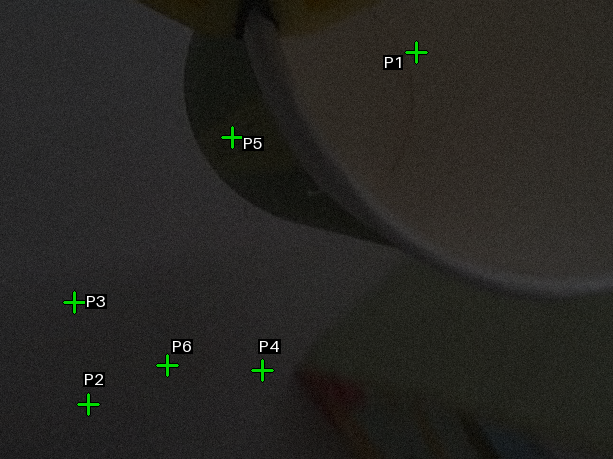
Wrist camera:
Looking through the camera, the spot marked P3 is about 30 cm away.
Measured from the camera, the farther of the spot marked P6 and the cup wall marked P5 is the spot marked P6.
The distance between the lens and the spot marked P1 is 18 cm.
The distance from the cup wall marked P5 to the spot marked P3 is 20 cm.
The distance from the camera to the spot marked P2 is 30 cm.
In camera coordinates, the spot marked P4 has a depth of 34 cm.
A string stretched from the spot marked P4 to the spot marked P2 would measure 8 cm.
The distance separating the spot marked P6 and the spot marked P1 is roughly 19 cm.
